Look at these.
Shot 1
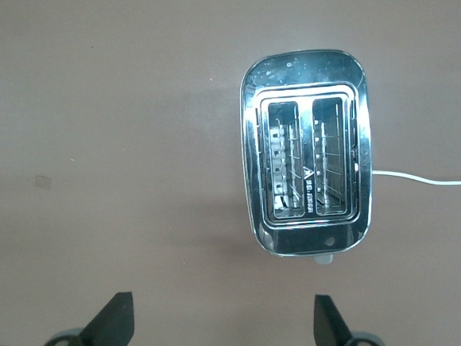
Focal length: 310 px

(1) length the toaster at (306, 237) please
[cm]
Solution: 24.9
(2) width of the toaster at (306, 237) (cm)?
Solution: 15.4
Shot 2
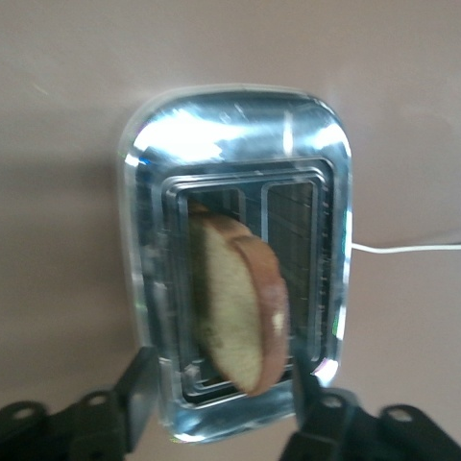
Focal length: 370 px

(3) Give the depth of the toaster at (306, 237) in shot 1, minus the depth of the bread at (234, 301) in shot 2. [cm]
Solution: 16.6
